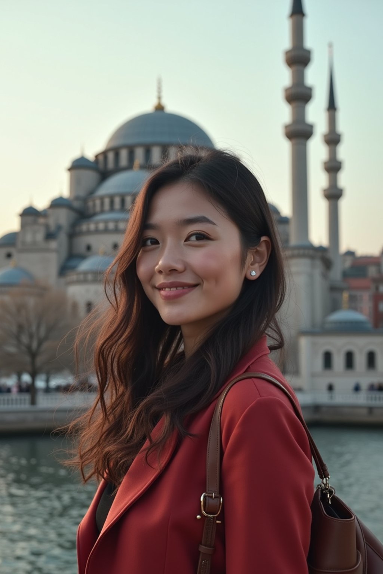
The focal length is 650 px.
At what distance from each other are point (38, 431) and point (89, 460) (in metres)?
19.0

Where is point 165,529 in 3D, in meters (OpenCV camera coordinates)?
(-0.05, 0.51, 1.37)

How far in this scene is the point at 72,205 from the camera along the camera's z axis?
146ft

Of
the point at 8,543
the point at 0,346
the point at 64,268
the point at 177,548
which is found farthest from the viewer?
the point at 64,268

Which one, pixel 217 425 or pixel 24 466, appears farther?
pixel 24 466

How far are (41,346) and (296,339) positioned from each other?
1149cm

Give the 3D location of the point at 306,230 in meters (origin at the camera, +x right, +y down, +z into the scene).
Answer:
(5.47, -2.70, 31.08)

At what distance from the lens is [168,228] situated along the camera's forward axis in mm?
1705

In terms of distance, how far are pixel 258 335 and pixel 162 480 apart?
43 centimetres

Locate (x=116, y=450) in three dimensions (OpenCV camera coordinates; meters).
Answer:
(-0.20, 0.44, 1.77)

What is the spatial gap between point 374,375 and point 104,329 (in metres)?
27.7

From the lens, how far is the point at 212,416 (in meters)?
1.44

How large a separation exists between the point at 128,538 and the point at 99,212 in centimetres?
4379

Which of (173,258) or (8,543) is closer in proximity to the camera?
(173,258)

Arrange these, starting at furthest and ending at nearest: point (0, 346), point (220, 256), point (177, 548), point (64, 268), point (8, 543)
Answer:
1. point (64, 268)
2. point (0, 346)
3. point (8, 543)
4. point (220, 256)
5. point (177, 548)

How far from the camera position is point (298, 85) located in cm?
3062

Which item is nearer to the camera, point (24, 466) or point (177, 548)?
point (177, 548)

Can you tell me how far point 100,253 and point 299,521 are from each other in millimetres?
35628

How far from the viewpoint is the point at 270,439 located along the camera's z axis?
1278 mm

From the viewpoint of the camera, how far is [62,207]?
4269 centimetres

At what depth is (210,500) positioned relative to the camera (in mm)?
1305

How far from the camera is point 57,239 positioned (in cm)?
4066

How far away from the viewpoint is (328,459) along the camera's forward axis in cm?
1570
